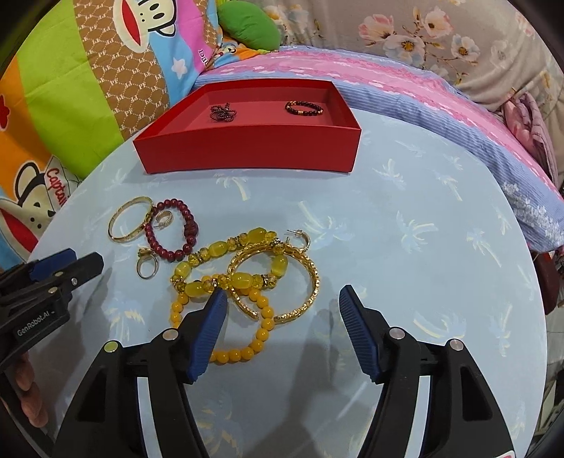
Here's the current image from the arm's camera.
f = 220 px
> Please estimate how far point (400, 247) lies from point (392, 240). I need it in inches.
0.4
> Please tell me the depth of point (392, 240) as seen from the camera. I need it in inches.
6.3
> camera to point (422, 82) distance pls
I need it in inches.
22.0
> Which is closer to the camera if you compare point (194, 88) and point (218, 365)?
point (218, 365)
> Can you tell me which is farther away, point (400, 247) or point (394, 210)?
point (394, 210)
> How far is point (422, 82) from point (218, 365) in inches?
39.3
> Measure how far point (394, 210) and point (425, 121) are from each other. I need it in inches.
12.6
